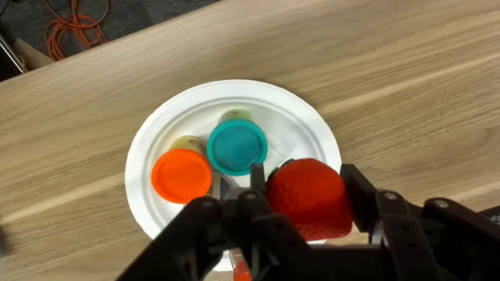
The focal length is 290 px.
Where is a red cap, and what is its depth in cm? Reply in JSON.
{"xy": [181, 174], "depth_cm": 24.6}
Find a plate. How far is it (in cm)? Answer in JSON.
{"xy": [301, 139], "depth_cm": 29.5}
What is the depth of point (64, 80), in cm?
25.6
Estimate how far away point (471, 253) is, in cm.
10.3
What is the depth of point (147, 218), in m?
0.301
